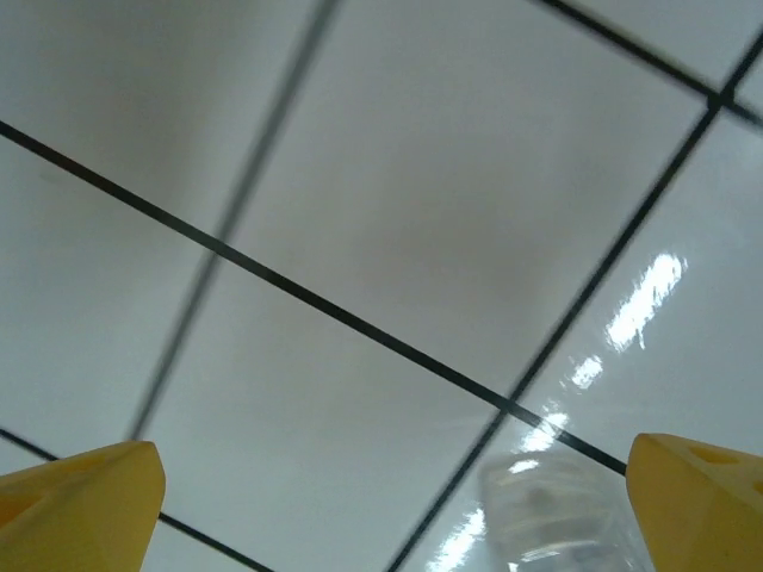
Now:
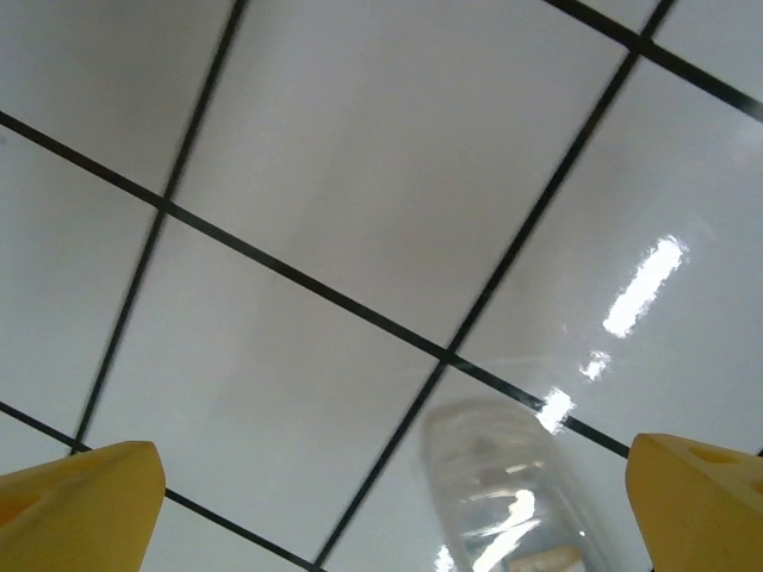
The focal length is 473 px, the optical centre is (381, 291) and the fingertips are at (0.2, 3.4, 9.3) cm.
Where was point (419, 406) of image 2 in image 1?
[475, 456]
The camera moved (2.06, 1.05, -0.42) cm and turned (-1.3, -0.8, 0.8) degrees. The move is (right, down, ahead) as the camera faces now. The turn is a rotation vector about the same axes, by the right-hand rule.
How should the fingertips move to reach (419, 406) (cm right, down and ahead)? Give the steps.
Match in image 1: (475, 456)
Lens distortion: small
With the camera's turn undone = (475, 456) rotated by (1.3, 0.8, -0.8) degrees = (483, 443)
Parallax in x = 483 - 419 = 64 px
Pixels from centre = 483 - 381 = 102 px
Depth = (focal length × move right - pixels from centre × move ahead) / parallax = (473 × 2.06 - 102 × (-0.42)) / 64 = (974.38 - (-42.84)) / 64 = 1017.22 / 64 = 15.9 cm
Right of the camera = (x - centre x) × depth / focal length = (419 - 381) × 15.9 / 473 = 1.3 cm
Down from the camera = (y - centre y) × depth / focal length = (406 - 291) × 15.9 / 473 = 3.9 cm
Offset = (right, down, depth) - fingertips = (1.3, 3.9, 15.9) - (0.2, 3.4, 9.3) = (1.1, 0.5, 6.6) cm
If I closed now, would that point be between the fingertips? no
